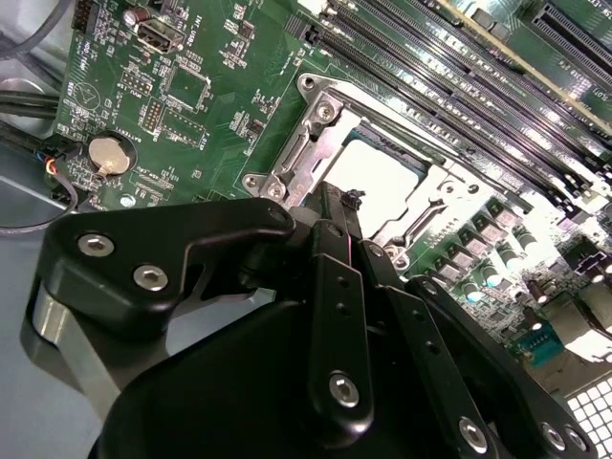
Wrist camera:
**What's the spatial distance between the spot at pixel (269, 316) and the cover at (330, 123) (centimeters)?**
10.9 centimeters

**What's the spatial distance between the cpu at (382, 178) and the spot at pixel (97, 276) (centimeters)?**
13.6 centimeters

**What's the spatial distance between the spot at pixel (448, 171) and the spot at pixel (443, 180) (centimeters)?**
0.5 centimeters

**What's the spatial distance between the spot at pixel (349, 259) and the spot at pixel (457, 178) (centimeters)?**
9.6 centimeters

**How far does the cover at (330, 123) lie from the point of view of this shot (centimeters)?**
16.7 centimeters

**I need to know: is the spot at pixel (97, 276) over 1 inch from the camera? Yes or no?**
yes

